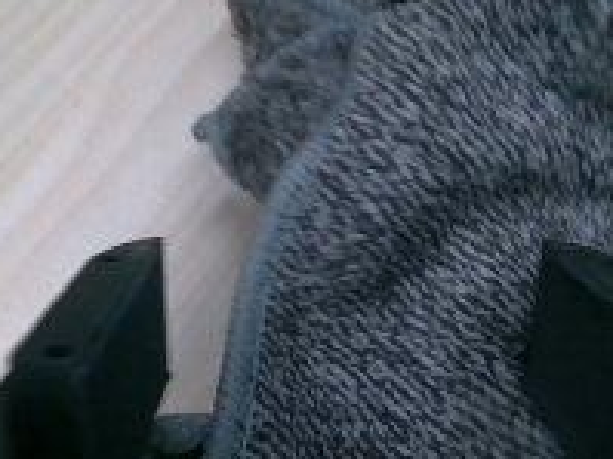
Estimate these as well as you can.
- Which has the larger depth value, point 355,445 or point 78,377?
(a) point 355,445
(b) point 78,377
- a
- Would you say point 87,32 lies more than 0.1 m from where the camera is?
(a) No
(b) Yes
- b
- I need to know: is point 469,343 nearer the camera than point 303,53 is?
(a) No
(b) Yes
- b
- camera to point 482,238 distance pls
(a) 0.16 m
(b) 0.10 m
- b
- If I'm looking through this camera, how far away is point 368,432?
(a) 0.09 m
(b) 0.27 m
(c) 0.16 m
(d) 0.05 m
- a
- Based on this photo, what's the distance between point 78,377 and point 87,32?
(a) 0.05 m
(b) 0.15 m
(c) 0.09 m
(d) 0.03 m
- b
